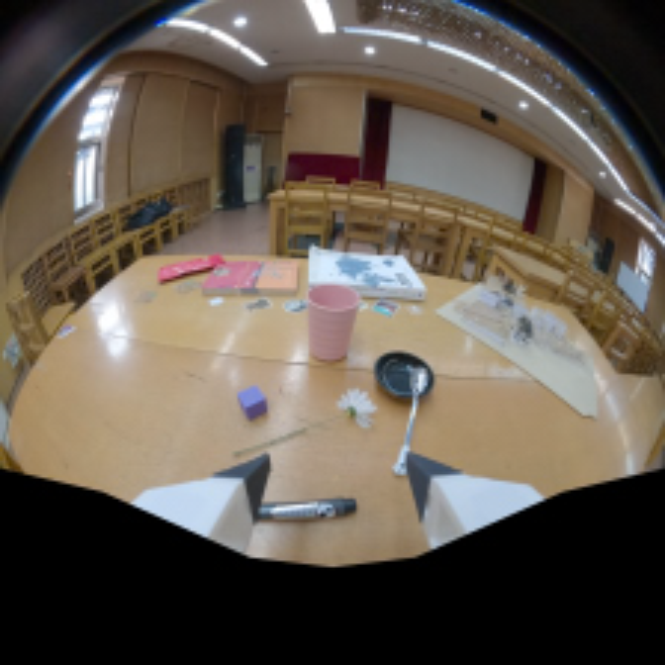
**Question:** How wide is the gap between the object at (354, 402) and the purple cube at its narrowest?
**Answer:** 97 millimetres

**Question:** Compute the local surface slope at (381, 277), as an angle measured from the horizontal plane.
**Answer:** 3 degrees

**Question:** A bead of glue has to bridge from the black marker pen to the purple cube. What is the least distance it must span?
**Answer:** 120 millimetres

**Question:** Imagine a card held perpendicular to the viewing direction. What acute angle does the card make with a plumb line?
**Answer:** 37 degrees

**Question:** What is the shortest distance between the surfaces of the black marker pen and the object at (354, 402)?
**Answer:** 109 millimetres

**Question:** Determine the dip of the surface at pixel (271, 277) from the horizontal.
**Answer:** 1 degree

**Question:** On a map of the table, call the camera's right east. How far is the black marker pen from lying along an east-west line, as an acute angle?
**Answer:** 7 degrees

